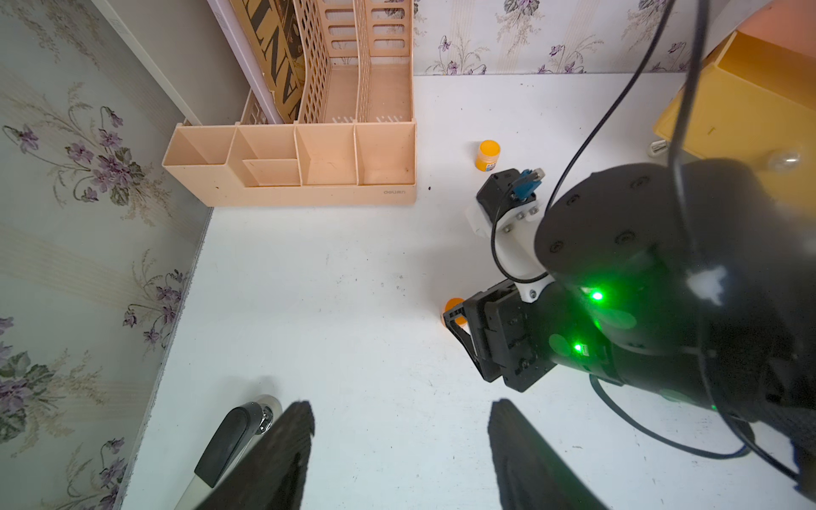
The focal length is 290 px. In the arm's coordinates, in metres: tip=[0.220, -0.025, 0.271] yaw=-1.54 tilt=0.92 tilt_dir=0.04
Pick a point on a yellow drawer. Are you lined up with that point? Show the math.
Yellow drawer: at (735, 103)
Going straight down, the gripper lands at: (404, 404)
Offset right in the image ≈ 0.343 m
Offset up in the image ≈ 0.262 m
Image right, in the arm's axes = (cos(yaw), sin(yaw)) = (cos(-1.54), sin(-1.54)) = (0.031, -1.000)
Image up, in the arm's axes = (-sin(yaw), cos(yaw)) = (1.000, 0.031)
Move = offset right × image right + offset up × image up = 0.343 × (0.031, -1.000) + 0.262 × (1.000, 0.031) = (0.273, -0.335) m
New position = tip + move = (0.220, -0.025) + (0.273, -0.335) = (0.493, -0.360) m
Distance to move = √(0.273² + (-0.335)²) = 0.432 m
Lined up (within 0.02 m)? 0.432 ≥ 0.02, so no
